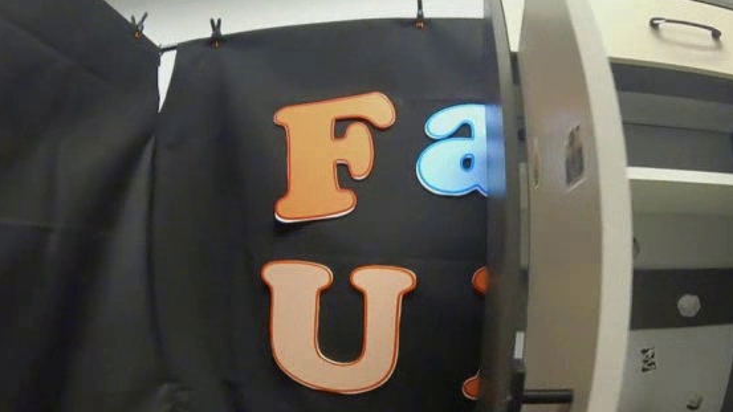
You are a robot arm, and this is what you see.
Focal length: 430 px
Out of the spot at <578, 146> and the spot at <443, 330>, which is closer in? Reply in plain English.
Between the spot at <578, 146> and the spot at <443, 330>, the lens is nearest to the spot at <578, 146>.
Distance from camera to the spot at <439, 3> minus distance to the spot at <603, 80>: what is it? [cm] Reply in plain English.
The extra depth of the spot at <439, 3> over the spot at <603, 80> is 90.5 centimetres.
Can you tell how far the spot at <689, 240> is from the camera? [cm] Reply in plain English.
The spot at <689, 240> lies at roughly 63.9 centimetres from the camera.
